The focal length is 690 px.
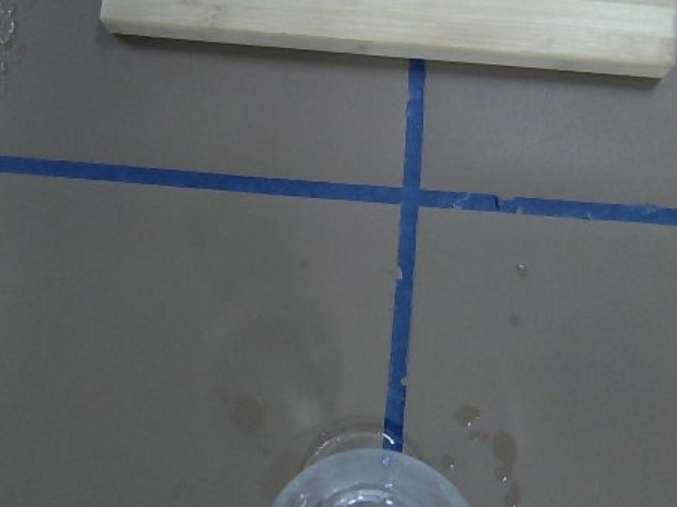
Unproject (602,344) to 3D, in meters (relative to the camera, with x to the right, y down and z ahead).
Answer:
(0.144, 0.049, 0.381)

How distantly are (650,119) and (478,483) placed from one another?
22.8cm

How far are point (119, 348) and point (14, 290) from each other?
7.0 cm

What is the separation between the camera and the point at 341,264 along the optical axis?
39.1cm

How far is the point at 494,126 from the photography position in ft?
1.319

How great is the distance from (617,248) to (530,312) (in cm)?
6.1

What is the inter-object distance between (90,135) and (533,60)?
26.1 centimetres

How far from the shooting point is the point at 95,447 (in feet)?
1.241

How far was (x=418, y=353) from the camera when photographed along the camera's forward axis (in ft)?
1.256

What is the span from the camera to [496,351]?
0.382m

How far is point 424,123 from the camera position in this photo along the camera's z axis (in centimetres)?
40.3

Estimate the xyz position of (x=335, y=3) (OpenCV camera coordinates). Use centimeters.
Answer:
(-0.2, -14.5, 39.9)

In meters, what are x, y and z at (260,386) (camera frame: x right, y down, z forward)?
(-0.043, 0.073, 0.381)

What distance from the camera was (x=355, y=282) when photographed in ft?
1.277

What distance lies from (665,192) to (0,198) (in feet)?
1.253

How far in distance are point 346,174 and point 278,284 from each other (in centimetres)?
7.4

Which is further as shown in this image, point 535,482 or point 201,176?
point 201,176

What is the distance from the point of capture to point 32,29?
0.417m

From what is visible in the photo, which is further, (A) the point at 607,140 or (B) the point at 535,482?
(A) the point at 607,140

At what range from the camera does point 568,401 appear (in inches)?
14.85
